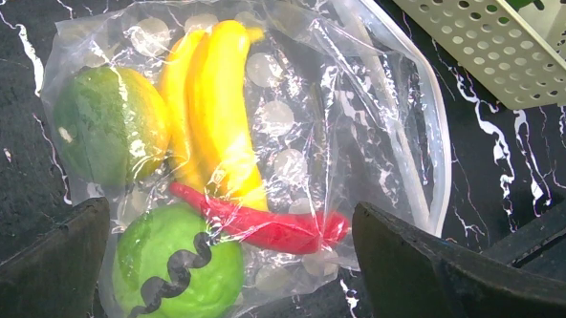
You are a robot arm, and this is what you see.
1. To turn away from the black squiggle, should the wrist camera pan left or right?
right
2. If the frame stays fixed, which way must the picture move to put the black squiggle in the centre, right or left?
right
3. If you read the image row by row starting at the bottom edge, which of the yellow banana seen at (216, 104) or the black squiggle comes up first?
the black squiggle
